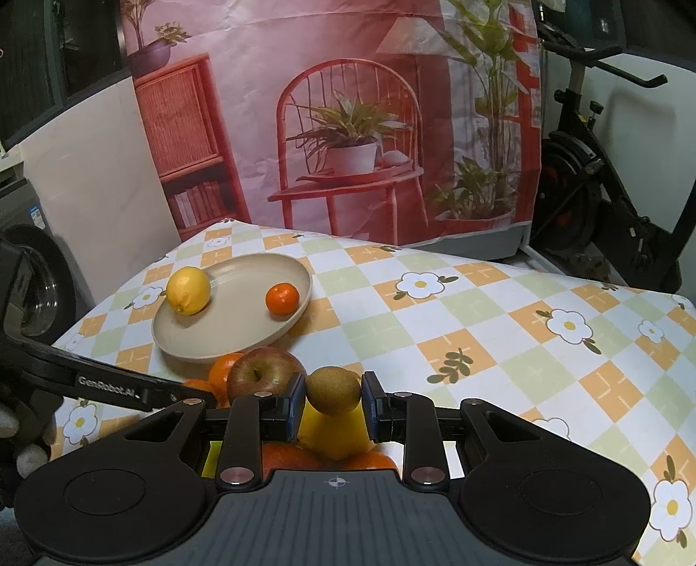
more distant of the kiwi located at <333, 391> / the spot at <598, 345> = spot at <598, 345>
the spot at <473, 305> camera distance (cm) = 33.0
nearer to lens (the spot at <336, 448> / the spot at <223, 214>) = spot at <336, 448>
